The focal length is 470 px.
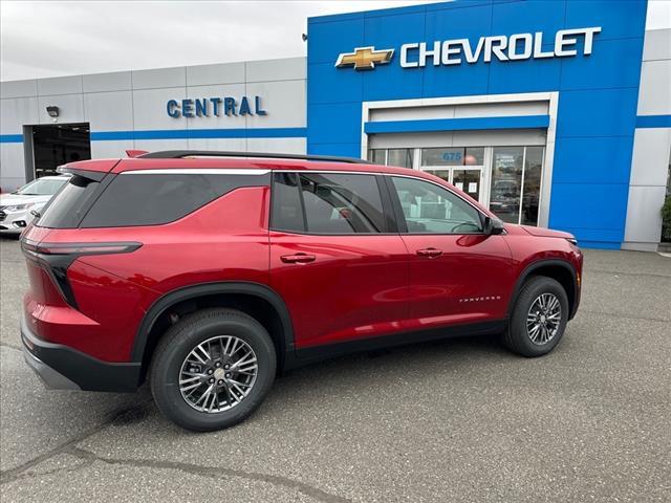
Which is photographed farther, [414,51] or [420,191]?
[414,51]

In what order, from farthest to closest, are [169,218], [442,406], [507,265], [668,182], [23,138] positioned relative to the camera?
[23,138]
[668,182]
[507,265]
[442,406]
[169,218]

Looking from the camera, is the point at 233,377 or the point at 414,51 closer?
the point at 233,377

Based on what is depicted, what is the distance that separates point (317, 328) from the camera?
3.32 metres

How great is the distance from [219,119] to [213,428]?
1498 cm

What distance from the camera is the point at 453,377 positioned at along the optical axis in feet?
12.9

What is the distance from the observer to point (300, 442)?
2.96 meters

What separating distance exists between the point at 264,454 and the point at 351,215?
1734mm

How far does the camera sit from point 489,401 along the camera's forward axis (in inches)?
138

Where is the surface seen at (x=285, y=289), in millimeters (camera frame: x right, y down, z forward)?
(-331, 255, 3139)

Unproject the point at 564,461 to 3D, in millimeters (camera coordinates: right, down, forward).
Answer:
(1335, 1225, 2750)

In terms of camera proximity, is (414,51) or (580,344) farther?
(414,51)

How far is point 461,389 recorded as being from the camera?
371 cm

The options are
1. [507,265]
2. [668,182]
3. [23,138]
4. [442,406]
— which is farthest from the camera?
[23,138]

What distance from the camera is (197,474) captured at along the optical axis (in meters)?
2.65

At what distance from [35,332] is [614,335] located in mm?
5333

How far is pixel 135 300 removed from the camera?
273 cm

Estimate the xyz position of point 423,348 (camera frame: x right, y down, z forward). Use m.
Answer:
(0.86, 0.95, 4.61)

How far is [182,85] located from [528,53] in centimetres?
1137

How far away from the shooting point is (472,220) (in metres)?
4.07

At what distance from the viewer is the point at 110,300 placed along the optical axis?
268cm

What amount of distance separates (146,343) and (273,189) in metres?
1.28

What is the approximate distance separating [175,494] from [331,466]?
0.85m
